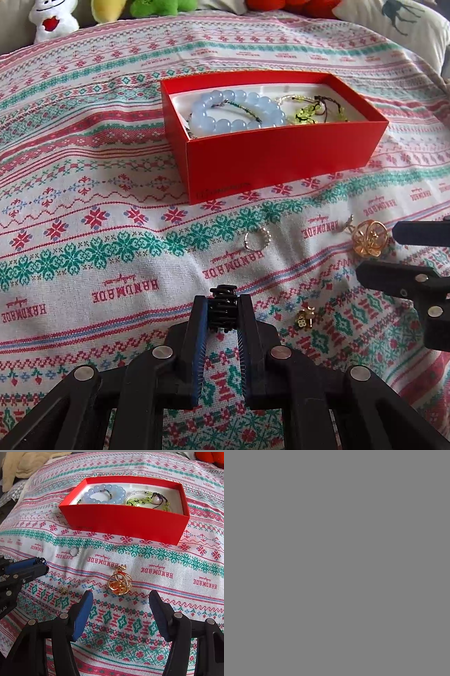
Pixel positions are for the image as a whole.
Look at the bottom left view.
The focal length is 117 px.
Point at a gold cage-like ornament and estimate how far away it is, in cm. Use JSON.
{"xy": [119, 583], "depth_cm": 12.9}
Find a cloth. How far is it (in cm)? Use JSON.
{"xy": [201, 567], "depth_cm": 13.4}
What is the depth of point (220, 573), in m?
0.125
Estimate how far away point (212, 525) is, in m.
0.158
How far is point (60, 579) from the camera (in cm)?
15.0
